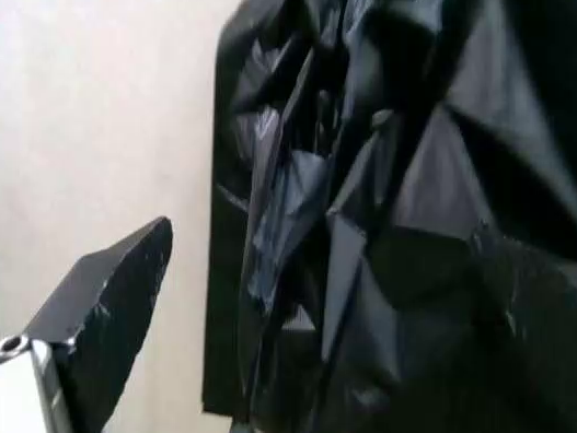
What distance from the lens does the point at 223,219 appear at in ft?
0.988

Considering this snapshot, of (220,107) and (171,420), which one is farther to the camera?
(171,420)

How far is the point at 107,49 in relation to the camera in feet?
1.429

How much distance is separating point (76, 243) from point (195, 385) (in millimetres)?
235

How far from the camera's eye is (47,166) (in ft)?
1.655

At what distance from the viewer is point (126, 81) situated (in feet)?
1.402

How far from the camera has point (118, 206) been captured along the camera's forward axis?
0.450 m

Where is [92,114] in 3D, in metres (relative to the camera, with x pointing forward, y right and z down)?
(0.456, -0.255, -0.100)

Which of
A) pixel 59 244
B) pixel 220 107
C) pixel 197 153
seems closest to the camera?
pixel 220 107

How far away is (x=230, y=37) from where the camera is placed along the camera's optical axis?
0.276 metres

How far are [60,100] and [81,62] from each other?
5.8 cm

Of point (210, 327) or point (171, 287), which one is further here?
point (171, 287)

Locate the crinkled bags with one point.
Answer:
[405,178]

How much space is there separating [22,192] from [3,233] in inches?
3.17

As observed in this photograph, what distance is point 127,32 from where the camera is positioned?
420 mm

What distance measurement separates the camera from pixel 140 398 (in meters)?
0.467

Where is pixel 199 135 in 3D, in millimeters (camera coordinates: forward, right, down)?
(389, -98, -67)

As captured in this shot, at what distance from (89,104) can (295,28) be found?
1.128 ft
